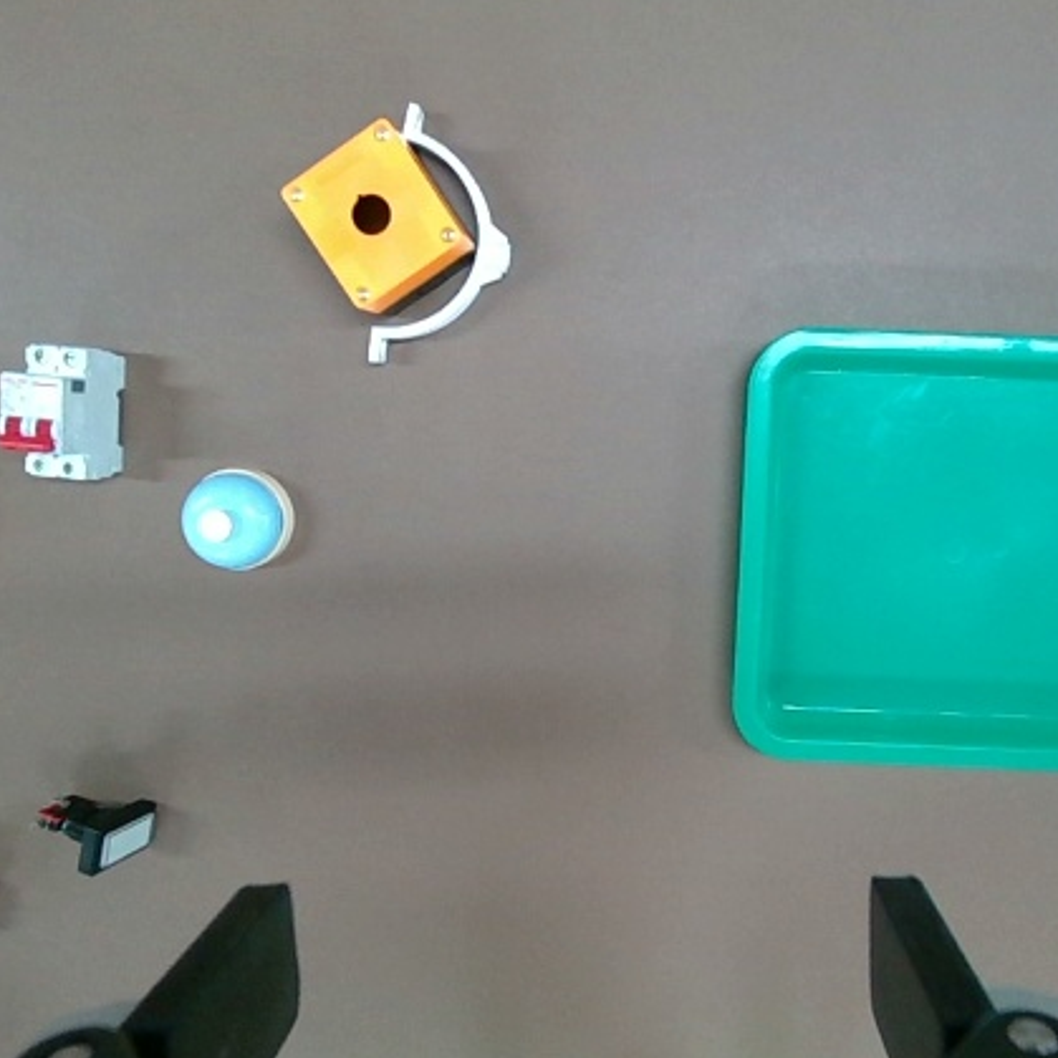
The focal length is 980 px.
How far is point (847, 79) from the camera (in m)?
0.574
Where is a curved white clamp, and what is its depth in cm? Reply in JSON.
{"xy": [493, 253], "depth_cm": 58.1}
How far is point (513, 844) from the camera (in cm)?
65.3
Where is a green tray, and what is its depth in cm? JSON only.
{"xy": [1021, 544], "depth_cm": 61.1}
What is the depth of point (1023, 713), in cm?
62.8
